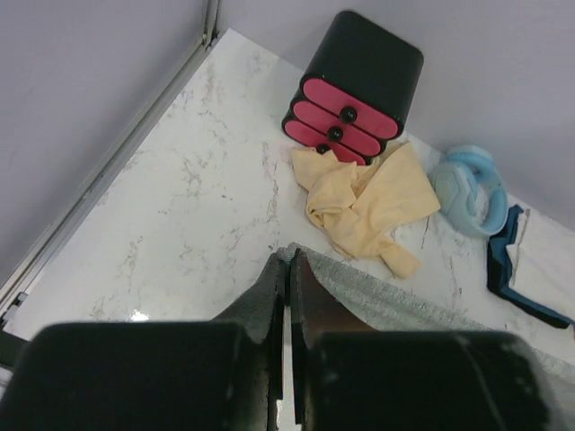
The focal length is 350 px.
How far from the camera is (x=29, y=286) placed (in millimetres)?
502

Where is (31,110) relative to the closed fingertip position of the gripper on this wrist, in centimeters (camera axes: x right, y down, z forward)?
(-30.2, -14.2, 25.6)

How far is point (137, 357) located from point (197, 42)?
866mm

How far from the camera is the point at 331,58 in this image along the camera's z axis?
1.927 feet

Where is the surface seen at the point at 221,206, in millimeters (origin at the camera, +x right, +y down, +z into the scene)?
(-128, -19, 633)

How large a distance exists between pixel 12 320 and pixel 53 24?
15.25 inches

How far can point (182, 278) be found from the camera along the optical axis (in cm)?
56.9

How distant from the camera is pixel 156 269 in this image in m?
0.561

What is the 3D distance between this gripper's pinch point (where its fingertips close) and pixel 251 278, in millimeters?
469

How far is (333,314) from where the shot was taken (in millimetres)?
84

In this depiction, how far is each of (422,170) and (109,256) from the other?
2.089 feet

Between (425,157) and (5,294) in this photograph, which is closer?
(5,294)

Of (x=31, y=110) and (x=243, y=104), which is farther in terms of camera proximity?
(x=243, y=104)

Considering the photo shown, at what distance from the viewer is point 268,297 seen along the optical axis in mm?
95

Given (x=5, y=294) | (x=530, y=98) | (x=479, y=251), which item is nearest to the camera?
(x=5, y=294)

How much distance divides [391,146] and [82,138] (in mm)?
601

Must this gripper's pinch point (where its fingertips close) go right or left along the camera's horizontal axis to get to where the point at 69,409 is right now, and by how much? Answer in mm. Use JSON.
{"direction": "left", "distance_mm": 17}

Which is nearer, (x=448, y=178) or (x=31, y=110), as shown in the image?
(x=31, y=110)

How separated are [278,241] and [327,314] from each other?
56.2cm

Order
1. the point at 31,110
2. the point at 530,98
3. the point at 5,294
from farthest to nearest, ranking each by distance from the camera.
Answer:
the point at 530,98 → the point at 5,294 → the point at 31,110

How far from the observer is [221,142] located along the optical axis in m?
0.676

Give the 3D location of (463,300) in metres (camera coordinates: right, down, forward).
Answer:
(0.357, 0.175, 0.732)

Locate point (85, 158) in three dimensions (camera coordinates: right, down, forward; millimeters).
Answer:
(-343, -97, 579)

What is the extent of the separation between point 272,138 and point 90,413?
711mm

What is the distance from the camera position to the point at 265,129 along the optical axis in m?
0.719

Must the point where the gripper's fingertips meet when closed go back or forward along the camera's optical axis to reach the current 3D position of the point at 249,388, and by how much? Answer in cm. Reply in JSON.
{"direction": "back", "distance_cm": 10.1}

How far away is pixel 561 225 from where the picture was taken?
91.6 cm
